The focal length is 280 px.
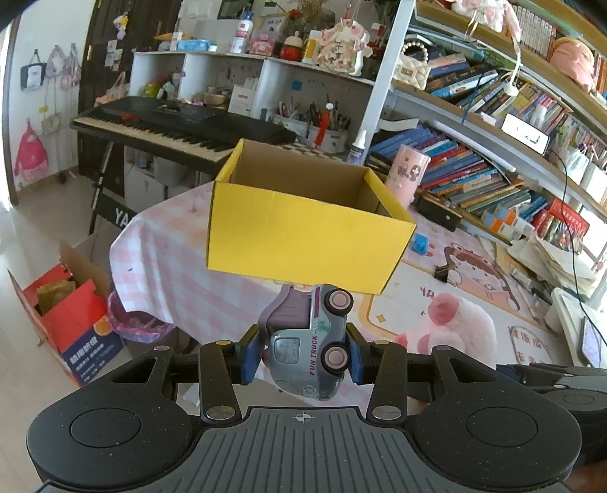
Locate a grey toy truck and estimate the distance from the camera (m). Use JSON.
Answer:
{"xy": [309, 341], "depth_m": 0.116}

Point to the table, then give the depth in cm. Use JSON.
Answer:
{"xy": [171, 243], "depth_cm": 36.9}

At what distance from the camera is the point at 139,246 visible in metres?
0.402

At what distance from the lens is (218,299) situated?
0.374 metres

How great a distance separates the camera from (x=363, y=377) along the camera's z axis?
9.5 cm

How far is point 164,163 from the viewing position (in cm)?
110.3

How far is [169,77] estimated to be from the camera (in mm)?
1039

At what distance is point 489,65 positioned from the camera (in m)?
0.531

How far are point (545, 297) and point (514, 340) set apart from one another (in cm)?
30.8

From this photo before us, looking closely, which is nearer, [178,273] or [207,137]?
[178,273]

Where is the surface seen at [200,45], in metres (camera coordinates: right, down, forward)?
(-0.414, -0.855, 0.825)

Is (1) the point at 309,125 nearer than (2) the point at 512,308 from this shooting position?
No

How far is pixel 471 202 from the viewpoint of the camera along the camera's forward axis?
770mm

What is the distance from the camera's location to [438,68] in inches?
23.99

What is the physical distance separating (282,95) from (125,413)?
44.98 inches

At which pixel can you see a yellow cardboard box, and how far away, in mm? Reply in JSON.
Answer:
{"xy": [304, 243], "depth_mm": 316}

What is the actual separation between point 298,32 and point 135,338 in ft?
3.438

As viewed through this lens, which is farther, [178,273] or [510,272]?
[510,272]

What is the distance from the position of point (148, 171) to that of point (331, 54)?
1000 millimetres

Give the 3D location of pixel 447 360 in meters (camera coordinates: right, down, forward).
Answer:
(0.047, 0.033, 0.081)
